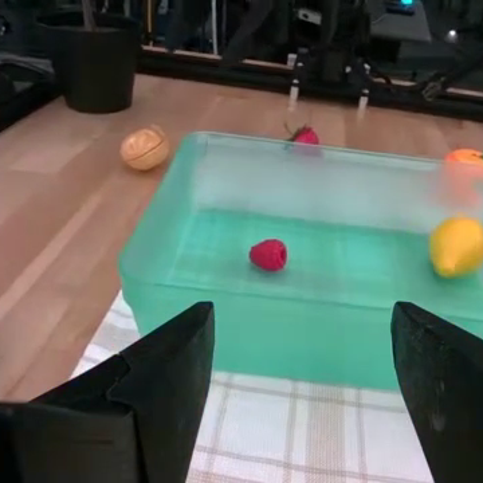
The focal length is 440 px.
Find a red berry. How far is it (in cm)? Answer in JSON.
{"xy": [267, 252], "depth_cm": 30.9}
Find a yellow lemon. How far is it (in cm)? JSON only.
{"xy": [459, 247], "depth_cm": 32.0}
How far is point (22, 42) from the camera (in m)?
3.166
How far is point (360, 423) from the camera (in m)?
0.230
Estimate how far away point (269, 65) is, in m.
0.740
